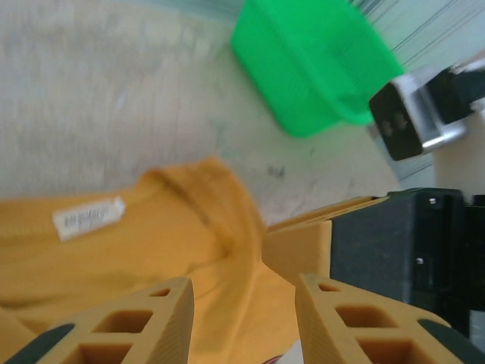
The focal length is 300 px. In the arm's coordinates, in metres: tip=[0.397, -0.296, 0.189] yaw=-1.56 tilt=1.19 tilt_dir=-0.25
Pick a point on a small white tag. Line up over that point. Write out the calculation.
Small white tag: pixel (83, 219)
Spot straight below the gripper: (117, 348)
Gap right in the image ≈ -0.048 m
Gap up in the image ≈ 0.074 m
Image right, in the arm's axes = (cos(yaw), sin(yaw)) = (cos(-1.56), sin(-1.56)) = (0.011, -1.000)
Image up, in the arm's axes = (-sin(yaw), cos(yaw)) = (1.000, 0.011)
Move = gap right × image right + gap up × image up = -0.048 × (0.011, -1.000) + 0.074 × (1.000, 0.011) = (0.073, 0.049) m
New position = tip + move = (0.397, -0.296) + (0.073, 0.049) = (0.470, -0.247) m
Distance to move = √(0.073² + 0.049²) = 0.088 m
Already lined up (within 0.02 m)? 0.088 ≥ 0.02, so no
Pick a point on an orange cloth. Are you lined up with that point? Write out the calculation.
Orange cloth: pixel (191, 223)
Spot straight below the gripper: (117, 348)
Gap right in the image ≈ 0.031 m
Gap up in the image ≈ 0.093 m
Image right, in the arm's axes = (cos(yaw), sin(yaw)) = (cos(-1.56), sin(-1.56)) = (0.011, -1.000)
Image up, in the arm's axes = (-sin(yaw), cos(yaw)) = (1.000, 0.011)
Move = gap right × image right + gap up × image up = 0.031 × (0.011, -1.000) + 0.093 × (1.000, 0.011) = (0.093, -0.030) m
New position = tip + move = (0.397, -0.296) + (0.093, -0.030) = (0.490, -0.326) m
Distance to move = √(0.093² + (-0.030)²) = 0.098 m
Lined up (within 0.02 m)? 0.098 ≥ 0.02, so no
